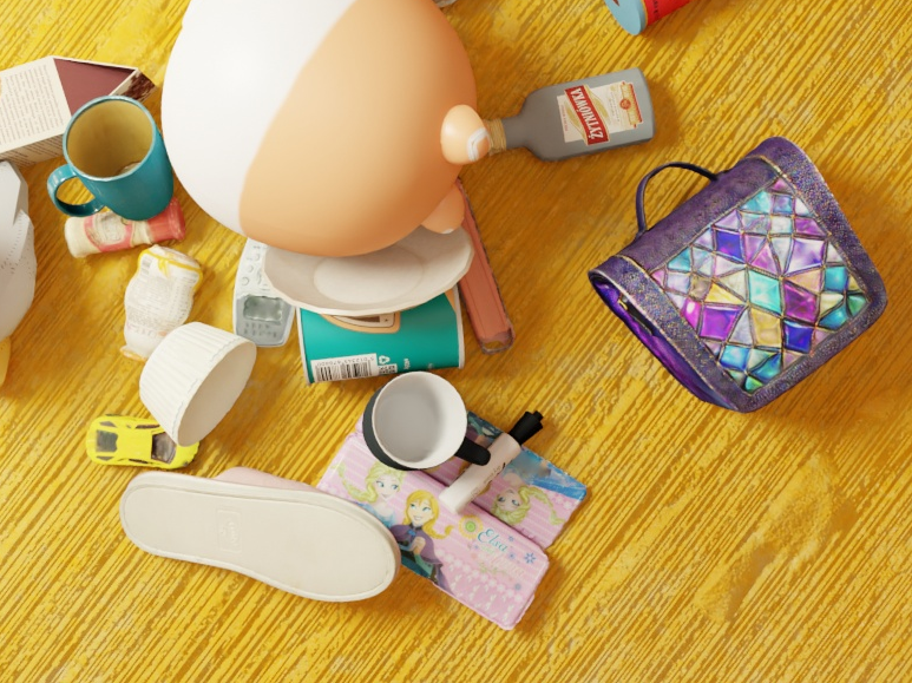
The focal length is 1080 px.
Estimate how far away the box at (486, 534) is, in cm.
103.8
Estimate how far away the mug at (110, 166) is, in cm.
97.1
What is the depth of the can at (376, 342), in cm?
100.2
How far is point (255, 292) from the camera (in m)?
1.02
